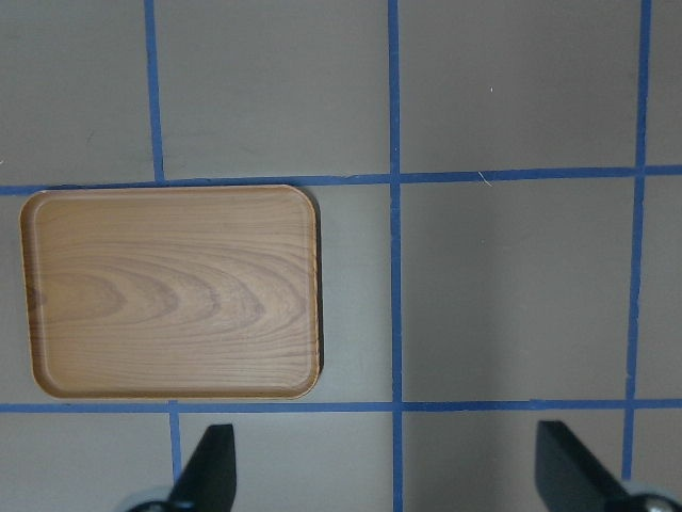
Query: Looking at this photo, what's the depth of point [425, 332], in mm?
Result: Roughly 514 millimeters.
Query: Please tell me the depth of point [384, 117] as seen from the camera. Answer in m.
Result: Roughly 0.494 meters.
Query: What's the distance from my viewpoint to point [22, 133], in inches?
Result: Roughly 20.1 inches.
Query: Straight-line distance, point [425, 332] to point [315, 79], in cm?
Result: Roughly 28.0 centimeters.
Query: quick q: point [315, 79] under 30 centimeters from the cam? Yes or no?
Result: No.
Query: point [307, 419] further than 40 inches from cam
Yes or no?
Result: No.
